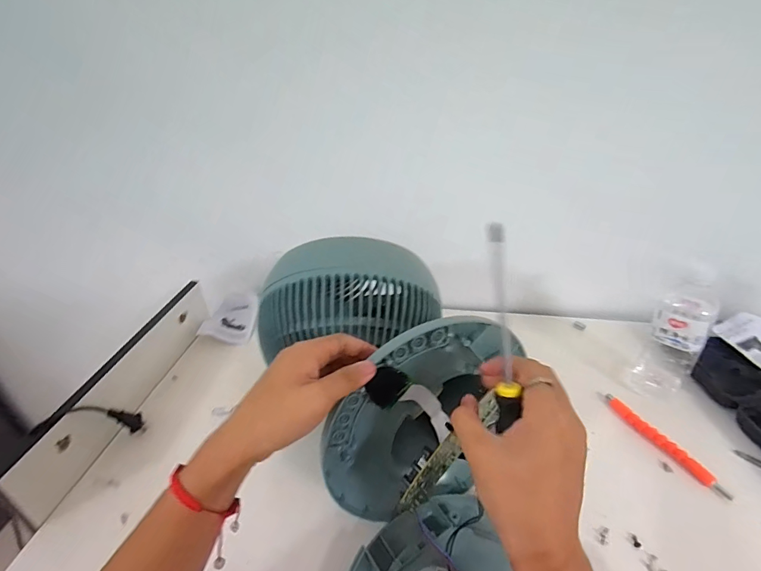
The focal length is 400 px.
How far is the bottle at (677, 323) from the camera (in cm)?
56.0
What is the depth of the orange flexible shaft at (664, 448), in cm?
53.2
